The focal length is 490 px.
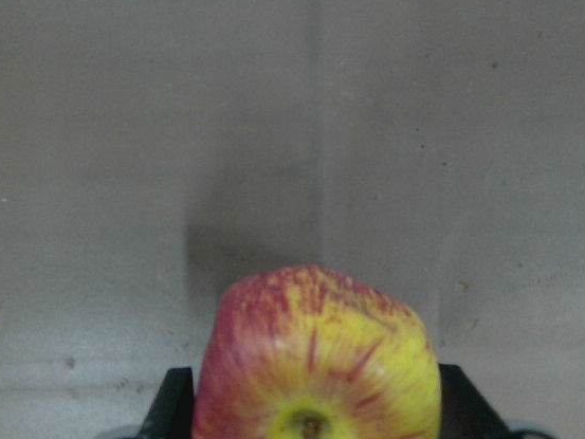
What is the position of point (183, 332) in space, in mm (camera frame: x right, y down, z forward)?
(-37, 39, 167)

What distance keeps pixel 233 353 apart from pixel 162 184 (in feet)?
0.241

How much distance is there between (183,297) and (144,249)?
2.1 cm

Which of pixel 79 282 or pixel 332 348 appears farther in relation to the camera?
pixel 79 282

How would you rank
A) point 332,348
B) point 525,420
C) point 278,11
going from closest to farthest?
1. point 332,348
2. point 278,11
3. point 525,420

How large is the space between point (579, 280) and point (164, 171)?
0.148 meters

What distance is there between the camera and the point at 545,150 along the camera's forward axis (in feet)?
0.557

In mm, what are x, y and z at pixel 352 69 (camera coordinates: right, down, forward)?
(20, -50, 162)

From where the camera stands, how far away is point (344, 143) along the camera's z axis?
165mm

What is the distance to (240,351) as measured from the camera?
0.108m

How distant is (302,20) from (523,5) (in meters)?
0.074

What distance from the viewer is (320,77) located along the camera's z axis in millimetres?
162

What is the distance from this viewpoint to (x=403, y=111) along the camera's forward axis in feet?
0.541

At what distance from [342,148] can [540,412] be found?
0.118 meters

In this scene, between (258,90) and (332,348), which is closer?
(332,348)

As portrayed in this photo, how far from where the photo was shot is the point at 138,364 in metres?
0.167

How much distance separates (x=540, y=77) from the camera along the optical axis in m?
0.167

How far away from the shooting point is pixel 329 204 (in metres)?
0.166

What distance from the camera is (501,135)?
0.552 feet

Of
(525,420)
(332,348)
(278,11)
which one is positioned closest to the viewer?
(332,348)

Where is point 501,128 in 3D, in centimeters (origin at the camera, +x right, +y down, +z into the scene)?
(7.1, -3.1, 16.8)

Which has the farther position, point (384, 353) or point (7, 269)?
point (7, 269)

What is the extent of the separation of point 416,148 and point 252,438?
0.106m
